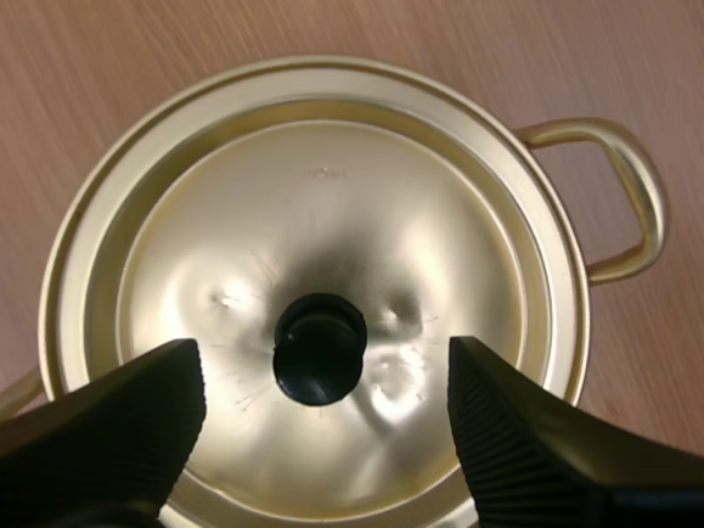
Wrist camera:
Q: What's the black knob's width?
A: approx. 24 millimetres
